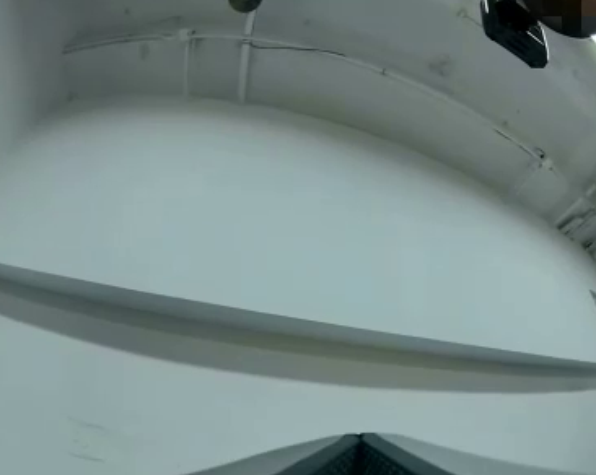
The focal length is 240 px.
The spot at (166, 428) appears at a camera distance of 570 millimetres.
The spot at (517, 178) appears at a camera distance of 1685 millimetres.
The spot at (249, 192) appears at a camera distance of 1108 millimetres.
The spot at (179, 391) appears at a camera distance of 657 millimetres.
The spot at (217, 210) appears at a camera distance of 1002 millimetres.
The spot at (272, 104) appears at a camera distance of 1854 millimetres.
